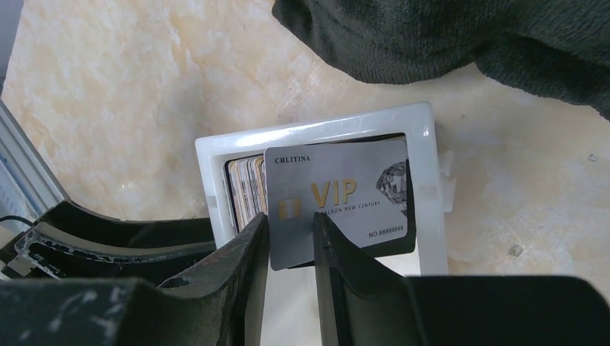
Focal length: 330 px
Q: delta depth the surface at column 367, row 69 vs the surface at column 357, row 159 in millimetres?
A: 35 millimetres
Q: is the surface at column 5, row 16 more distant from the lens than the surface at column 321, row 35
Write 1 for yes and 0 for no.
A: 1
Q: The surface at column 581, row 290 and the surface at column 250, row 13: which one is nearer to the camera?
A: the surface at column 581, row 290
